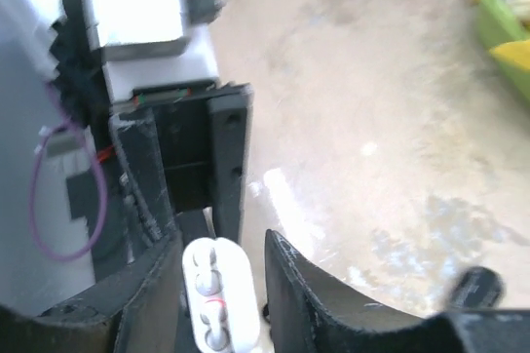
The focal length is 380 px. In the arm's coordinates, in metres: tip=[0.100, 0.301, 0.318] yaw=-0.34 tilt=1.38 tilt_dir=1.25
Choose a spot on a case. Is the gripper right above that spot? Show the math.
Case: pixel (238, 294)
Going straight down, the gripper lands at: (234, 281)
Gap right in the picture ≈ 0.002 m
Gap up in the picture ≈ -0.006 m
Picture right, in the arm's axes = (cos(yaw), sin(yaw)) = (cos(-0.34), sin(-0.34)) = (0.943, -0.333)
Picture up, in the arm's axes = (-sin(yaw), cos(yaw)) = (0.333, 0.943)
Move = gap right × picture right + gap up × picture up = 0.002 × (0.943, -0.333) + (-0.006) × (0.333, 0.943) = (0.000, -0.006) m
Goal = tip + move = (0.100, 0.301) + (0.000, -0.006) = (0.100, 0.295) m
Length of the move = √(0.000² + (-0.006)²) = 0.006 m
Lined up (within 0.02 m)? 0.006 < 0.02, so yes
